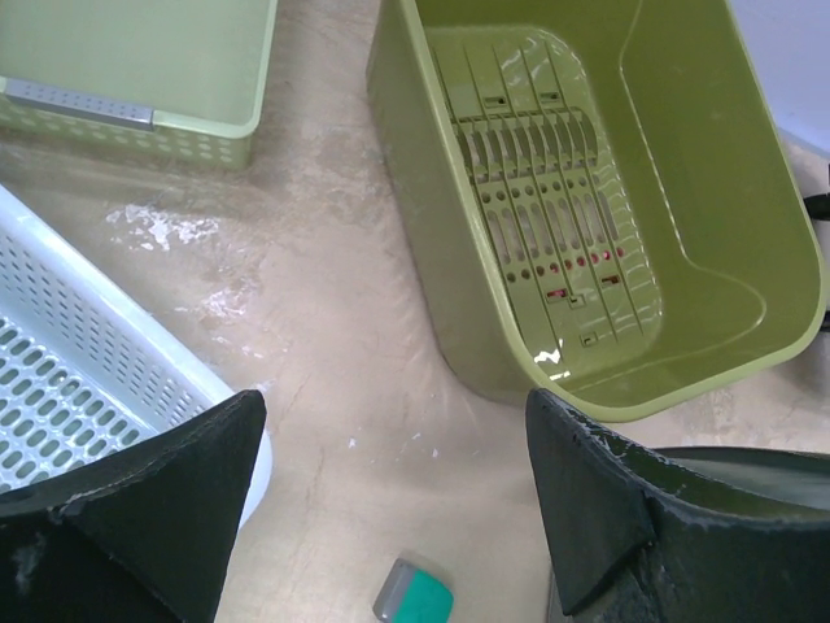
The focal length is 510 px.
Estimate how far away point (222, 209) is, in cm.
40.4
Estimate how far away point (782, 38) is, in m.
0.546
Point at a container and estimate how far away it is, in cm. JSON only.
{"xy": [612, 239], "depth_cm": 49.5}
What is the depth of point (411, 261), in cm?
44.9
